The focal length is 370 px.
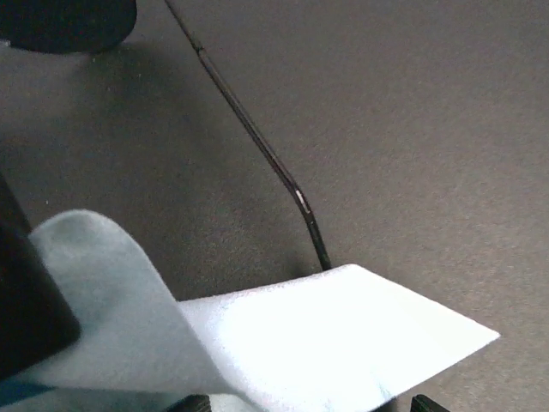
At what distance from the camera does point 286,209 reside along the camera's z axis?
0.136 meters

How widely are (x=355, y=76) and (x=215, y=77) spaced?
0.185 ft

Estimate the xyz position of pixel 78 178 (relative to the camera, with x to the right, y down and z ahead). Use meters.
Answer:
(-0.073, -0.010, 0.147)

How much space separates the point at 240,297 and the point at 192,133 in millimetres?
67

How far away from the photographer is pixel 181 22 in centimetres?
16.2

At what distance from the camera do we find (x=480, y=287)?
0.122m

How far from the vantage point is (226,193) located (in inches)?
5.50

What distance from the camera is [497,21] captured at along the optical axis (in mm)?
150

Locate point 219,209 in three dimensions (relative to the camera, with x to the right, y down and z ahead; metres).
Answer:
(-0.020, 0.001, 0.138)

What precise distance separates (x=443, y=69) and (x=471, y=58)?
1.3cm

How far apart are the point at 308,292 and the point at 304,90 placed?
7.9 centimetres

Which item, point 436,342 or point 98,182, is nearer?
point 436,342

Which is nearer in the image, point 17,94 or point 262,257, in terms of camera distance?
point 262,257

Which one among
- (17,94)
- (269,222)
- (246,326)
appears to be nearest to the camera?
(246,326)

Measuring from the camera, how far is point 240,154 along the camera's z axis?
0.471 feet

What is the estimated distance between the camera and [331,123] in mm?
144

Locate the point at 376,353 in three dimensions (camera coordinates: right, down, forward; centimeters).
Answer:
(3.2, 4.7, 11.6)

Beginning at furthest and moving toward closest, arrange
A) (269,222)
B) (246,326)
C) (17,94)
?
(17,94)
(269,222)
(246,326)

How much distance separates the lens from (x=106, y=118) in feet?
0.502

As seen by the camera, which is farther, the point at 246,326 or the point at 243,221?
the point at 243,221

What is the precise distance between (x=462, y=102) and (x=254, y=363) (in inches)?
4.84

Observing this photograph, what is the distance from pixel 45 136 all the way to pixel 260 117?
8.4 centimetres

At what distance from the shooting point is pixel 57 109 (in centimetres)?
15.6
